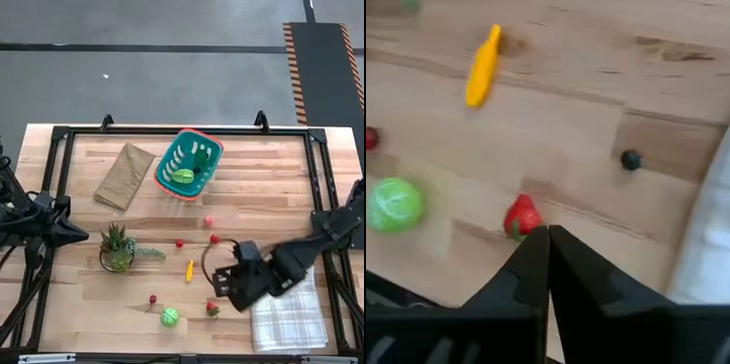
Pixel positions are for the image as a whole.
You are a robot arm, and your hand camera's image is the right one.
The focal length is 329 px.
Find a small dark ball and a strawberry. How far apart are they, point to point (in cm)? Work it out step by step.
Small dark ball: at (632, 159), depth ≈ 23.1 cm
Strawberry: at (523, 214), depth ≈ 24.9 cm
Offset across the image ≈ 8.7 cm
Depth offset = 24.9 - 23.1 = 1.8 cm
Total distance = √(offset across the image² + depth offset²) = √(8.7² + 1.8²) = 8.9 cm
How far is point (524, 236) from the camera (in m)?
0.252
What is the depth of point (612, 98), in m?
0.237
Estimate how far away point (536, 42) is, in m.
0.250
